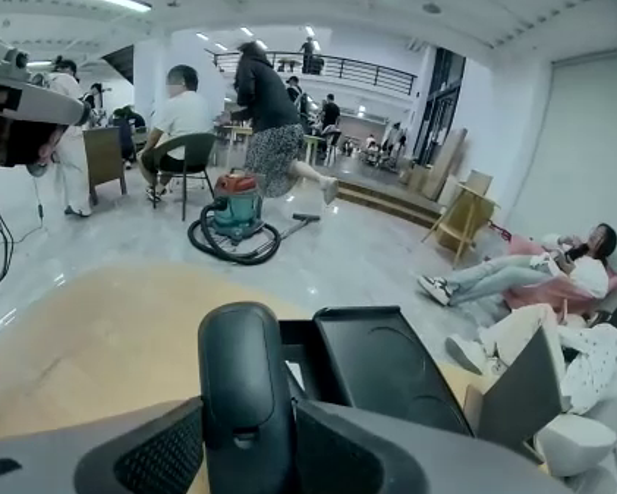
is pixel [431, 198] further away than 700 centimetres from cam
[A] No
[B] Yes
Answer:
A
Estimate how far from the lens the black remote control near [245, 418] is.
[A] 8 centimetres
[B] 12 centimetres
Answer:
A
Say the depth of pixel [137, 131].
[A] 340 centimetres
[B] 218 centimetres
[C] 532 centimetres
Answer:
A
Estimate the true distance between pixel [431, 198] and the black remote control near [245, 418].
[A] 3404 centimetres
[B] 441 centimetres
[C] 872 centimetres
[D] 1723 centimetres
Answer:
B
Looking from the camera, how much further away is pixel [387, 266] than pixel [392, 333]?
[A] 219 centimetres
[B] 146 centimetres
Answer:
B
